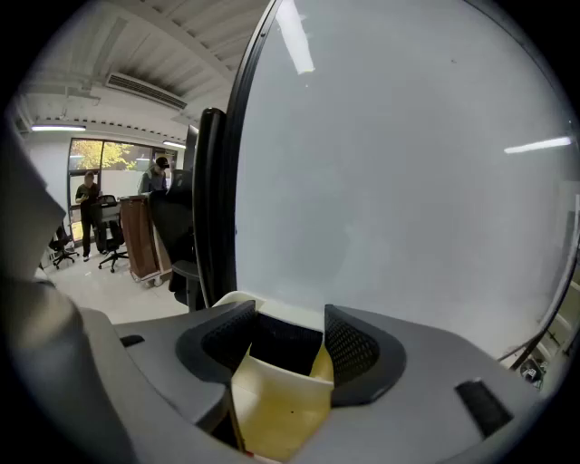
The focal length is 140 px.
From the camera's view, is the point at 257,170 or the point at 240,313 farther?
the point at 257,170

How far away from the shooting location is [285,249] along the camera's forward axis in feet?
0.348

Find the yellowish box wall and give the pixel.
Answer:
[282, 409]

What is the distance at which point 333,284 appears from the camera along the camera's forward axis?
0.328 ft

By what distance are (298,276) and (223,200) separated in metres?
0.088

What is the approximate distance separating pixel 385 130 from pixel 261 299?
175 mm

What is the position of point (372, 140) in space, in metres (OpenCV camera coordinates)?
(0.055, -0.061, 0.075)

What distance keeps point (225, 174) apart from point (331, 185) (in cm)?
8.4

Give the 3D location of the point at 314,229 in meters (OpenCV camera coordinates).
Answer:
(0.017, -0.001, 0.097)

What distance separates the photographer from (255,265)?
4.52 inches

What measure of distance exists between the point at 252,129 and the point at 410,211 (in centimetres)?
13.4

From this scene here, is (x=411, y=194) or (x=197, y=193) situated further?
(x=197, y=193)

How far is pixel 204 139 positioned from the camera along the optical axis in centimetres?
9.2

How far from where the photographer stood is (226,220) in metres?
0.110

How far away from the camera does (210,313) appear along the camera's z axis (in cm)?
6.6

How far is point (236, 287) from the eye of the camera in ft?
0.407

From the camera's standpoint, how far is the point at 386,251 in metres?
0.086
